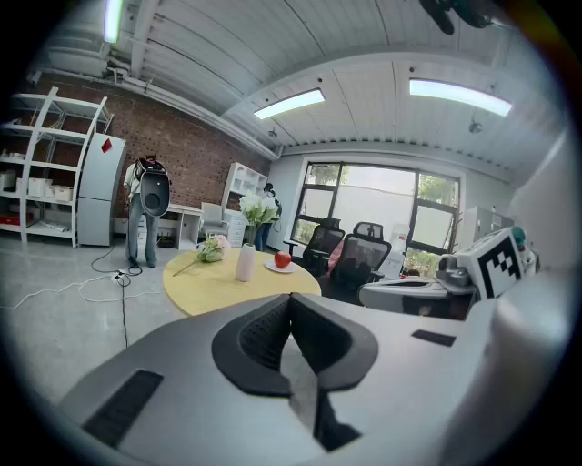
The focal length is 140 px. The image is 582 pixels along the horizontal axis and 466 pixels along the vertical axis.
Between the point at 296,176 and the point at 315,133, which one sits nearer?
the point at 315,133

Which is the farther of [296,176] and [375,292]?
[296,176]

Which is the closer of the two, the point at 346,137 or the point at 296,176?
the point at 346,137

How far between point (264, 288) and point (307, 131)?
3202 mm

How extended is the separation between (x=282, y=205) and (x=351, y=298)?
112.28 inches

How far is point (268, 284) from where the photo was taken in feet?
1.488

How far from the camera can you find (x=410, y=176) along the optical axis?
2173 millimetres

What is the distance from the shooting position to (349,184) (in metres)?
2.909

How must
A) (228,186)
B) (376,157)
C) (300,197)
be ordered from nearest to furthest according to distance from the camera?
(376,157)
(228,186)
(300,197)

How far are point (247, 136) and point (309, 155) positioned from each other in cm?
153.3

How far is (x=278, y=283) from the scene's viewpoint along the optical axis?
47.5 cm

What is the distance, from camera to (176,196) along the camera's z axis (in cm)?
216.1

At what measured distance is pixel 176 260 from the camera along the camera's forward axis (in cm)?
41.9

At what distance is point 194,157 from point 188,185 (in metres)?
0.578

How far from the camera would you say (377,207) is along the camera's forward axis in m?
2.552

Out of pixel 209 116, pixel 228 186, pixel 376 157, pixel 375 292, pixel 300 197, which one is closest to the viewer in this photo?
pixel 375 292

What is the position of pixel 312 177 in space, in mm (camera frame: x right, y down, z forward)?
(584, -1366, 3425)

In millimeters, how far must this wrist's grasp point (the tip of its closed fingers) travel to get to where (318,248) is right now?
1749

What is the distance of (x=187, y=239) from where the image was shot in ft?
7.633

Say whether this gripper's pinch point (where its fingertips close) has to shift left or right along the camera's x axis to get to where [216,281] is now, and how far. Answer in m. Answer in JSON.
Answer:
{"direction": "left", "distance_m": 0.236}

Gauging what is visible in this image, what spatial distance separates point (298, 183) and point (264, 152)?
1.258 meters

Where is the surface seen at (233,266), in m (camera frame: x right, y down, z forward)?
(-0.231, 0.151, 0.526)

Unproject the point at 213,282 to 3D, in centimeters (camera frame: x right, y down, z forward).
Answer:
(-23.6, 16.5, 37.6)

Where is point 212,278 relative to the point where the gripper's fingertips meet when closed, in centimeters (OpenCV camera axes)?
(-25.6, 10.6, 28.2)

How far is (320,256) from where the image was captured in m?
1.293

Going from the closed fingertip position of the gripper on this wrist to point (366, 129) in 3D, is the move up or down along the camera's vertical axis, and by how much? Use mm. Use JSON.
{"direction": "up", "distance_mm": 1882}

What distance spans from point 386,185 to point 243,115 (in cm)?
336.6
